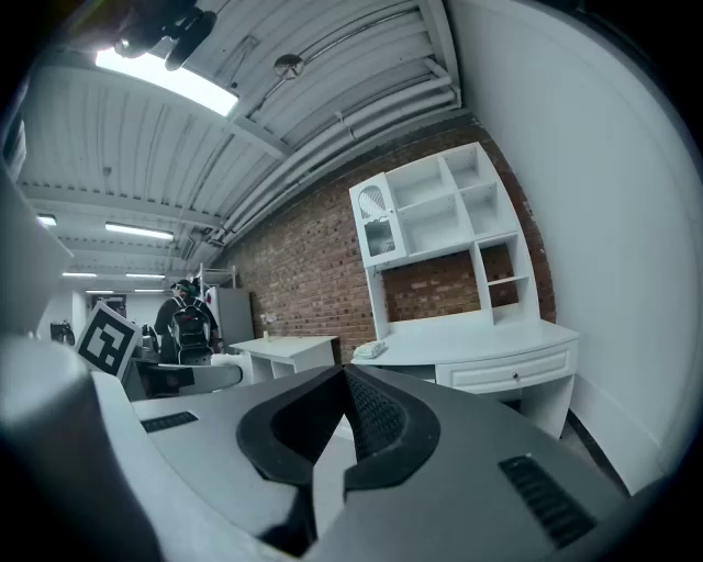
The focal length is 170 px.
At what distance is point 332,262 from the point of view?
1.621 meters

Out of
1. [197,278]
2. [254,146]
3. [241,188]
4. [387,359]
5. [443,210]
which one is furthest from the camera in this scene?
[197,278]

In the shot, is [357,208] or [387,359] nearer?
[387,359]

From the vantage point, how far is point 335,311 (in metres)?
1.593

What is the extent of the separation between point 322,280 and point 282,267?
657mm

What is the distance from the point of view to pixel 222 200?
6.725ft

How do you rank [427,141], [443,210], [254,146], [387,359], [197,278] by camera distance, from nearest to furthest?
1. [387,359]
2. [443,210]
3. [427,141]
4. [254,146]
5. [197,278]

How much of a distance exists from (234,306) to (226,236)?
1.273 m

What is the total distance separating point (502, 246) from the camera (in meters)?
0.928

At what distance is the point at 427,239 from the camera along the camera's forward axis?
3.726ft

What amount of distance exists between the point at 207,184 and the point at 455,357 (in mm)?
3075

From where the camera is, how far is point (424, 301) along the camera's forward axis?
119.9cm

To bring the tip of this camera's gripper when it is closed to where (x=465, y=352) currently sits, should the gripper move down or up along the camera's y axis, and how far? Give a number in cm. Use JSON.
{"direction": "down", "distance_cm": 23.3}

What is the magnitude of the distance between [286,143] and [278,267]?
149.3 cm

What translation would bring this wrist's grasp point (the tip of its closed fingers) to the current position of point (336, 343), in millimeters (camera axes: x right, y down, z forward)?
(-128, 549, 1470)

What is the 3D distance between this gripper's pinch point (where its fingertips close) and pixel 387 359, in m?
0.691

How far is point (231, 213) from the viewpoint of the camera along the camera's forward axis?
7.921ft

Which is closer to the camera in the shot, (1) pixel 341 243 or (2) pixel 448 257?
(2) pixel 448 257

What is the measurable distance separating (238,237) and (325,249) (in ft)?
6.877

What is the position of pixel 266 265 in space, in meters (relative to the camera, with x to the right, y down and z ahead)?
(-1.171, -0.237, 2.166)

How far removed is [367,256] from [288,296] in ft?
4.063

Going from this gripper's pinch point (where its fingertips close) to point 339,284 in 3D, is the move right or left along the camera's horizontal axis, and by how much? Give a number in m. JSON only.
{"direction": "left", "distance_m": 0.092}

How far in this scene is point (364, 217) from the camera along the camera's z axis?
1.124 meters

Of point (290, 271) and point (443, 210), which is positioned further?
point (290, 271)

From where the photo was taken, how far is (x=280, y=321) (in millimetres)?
1983

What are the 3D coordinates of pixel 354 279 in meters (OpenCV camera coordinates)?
(0.036, -0.024, 1.503)

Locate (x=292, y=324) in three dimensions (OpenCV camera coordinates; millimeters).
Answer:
(-681, 502, 1874)
